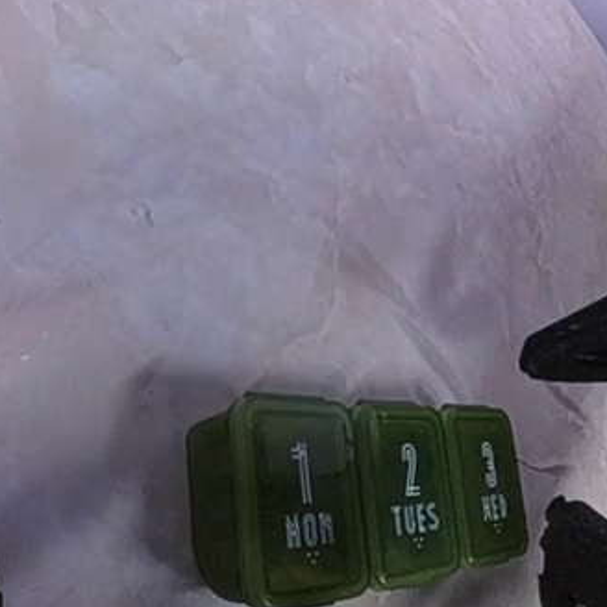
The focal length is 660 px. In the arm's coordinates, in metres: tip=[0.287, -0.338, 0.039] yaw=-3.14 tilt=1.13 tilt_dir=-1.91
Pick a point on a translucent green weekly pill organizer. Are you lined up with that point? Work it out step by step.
Translucent green weekly pill organizer: at (324, 500)
Where the gripper would land if lowered vertically: (234, 555)
Error right in the image ≈ 0.019 m
Error up in the image ≈ 0.011 m
Image right, in the arm's axes = (cos(yaw), sin(yaw)) = (cos(-3.14), sin(-3.14)) = (-1.000, -0.002)
Image up, in the arm's axes = (-sin(yaw), cos(yaw)) = (0.002, -1.000)
Move = error right × image right + error up × image up = 0.019 × (-1.000, -0.002) + 0.011 × (0.002, -1.000) = (-0.019, -0.011) m
New position = tip + move = (0.287, -0.338) + (-0.019, -0.011) = (0.268, -0.349) m
Length of the move = √((-0.019)² + (-0.011)²) = 0.022 m
Lined up (within 0.02 m)? 0.022 ≥ 0.02, so no
